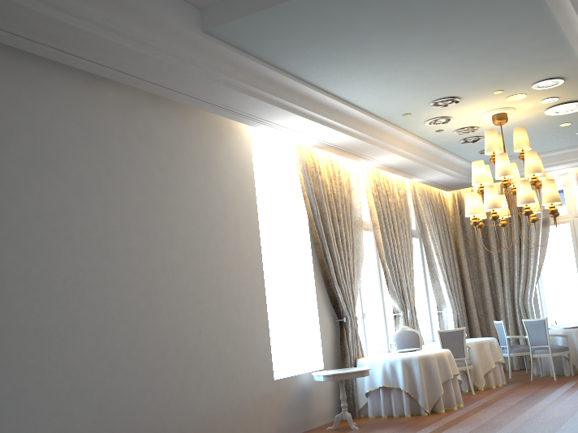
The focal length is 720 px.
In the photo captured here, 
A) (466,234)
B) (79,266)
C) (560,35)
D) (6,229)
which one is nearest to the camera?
(6,229)

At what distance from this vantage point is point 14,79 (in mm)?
6485

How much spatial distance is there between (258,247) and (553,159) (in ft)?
25.3

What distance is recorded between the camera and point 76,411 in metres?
6.46

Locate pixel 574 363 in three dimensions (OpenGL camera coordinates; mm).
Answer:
(5264, -2719, -13183)

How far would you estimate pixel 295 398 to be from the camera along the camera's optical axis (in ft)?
31.7

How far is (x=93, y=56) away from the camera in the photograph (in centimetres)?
664

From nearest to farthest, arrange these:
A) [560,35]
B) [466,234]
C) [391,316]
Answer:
[560,35] < [391,316] < [466,234]

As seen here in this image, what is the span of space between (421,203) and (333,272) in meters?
4.57

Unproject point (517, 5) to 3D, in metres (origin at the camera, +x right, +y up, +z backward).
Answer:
(2.25, 2.08, -7.07)

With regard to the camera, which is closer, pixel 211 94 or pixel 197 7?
pixel 197 7

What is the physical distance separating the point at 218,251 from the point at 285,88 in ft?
6.95

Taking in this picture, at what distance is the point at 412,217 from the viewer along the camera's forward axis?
606 inches

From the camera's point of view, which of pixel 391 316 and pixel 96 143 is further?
pixel 391 316

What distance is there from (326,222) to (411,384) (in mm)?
2691

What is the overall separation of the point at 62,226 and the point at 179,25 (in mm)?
2149

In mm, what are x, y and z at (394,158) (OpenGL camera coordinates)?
(1807, 988, -12250)

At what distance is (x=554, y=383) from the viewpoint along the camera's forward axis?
12.2 m

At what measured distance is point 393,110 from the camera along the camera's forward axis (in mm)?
10298

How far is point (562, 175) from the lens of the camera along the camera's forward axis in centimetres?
1550

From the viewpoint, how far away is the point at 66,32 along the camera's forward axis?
609 cm

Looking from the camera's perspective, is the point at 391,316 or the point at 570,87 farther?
the point at 391,316

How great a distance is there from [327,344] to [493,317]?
617 cm
